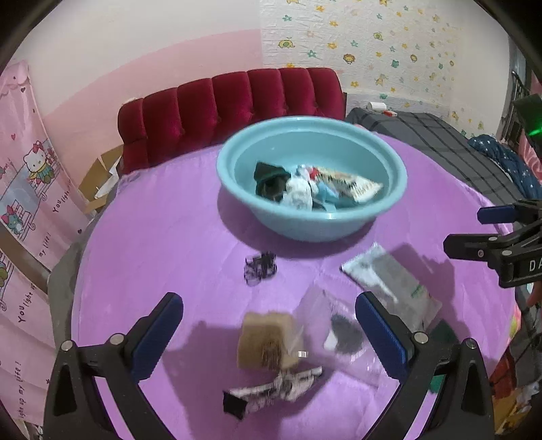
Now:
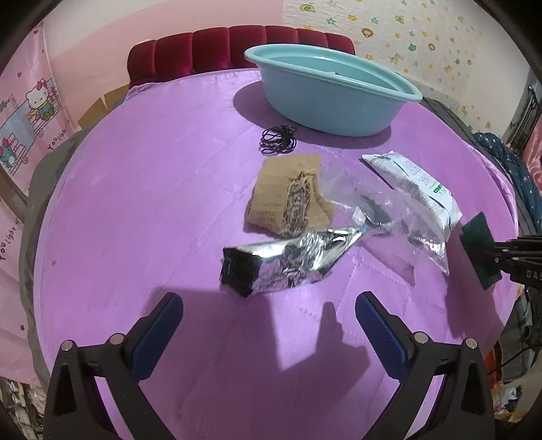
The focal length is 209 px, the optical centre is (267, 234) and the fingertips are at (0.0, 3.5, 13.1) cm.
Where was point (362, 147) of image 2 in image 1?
[344, 249]
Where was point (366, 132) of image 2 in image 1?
[348, 234]
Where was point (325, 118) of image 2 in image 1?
[306, 233]
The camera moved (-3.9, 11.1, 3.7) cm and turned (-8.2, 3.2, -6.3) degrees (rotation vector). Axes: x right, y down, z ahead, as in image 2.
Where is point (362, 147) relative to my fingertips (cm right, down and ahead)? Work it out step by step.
Same point in image 1: (344, 249)
Lens distortion: too large to triangulate
Depth ≈ 24.6 cm
Right of the camera ≈ 13.0 cm
Down from the camera ≈ -11.8 cm
From the fingertips = (right, down, depth) − fingertips = (13.0, -11.8, 24.6) − (0.0, 3.5, 13.1) = (13.0, -15.3, 11.5) cm
Between the fingers? no
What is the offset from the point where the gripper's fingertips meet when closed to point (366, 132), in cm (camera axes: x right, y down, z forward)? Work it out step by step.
Same point in image 1: (348, 234)
Lens distortion: too large to triangulate
Depth ≈ 23.8 cm
Right of the camera ≈ 13.5 cm
Down from the camera ≈ -13.9 cm
From the fingertips = (right, down, depth) − fingertips = (13.5, -13.9, 23.8) − (0.0, 3.5, 13.1) = (13.5, -17.4, 10.7) cm
Between the fingers? no
